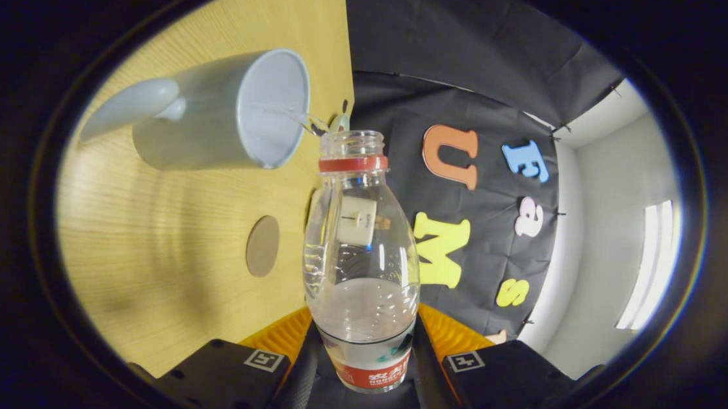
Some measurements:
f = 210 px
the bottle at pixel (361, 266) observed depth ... 3.5in
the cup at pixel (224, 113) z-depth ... 3.2in
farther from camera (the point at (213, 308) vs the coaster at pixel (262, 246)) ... The coaster at pixel (262, 246)
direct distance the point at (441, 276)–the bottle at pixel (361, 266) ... 35.1in
